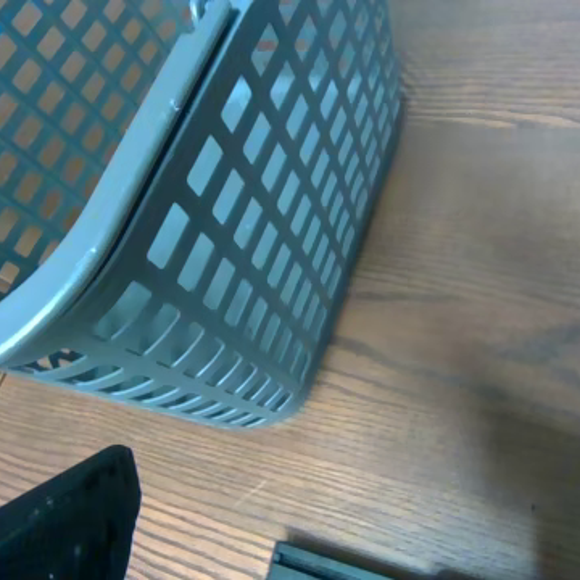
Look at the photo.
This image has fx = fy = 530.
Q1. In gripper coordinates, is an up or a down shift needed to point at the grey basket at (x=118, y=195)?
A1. Up.

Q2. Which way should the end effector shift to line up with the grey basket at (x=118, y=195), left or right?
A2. Left.

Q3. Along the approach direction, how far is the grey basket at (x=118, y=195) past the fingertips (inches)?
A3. About 3.5 in.

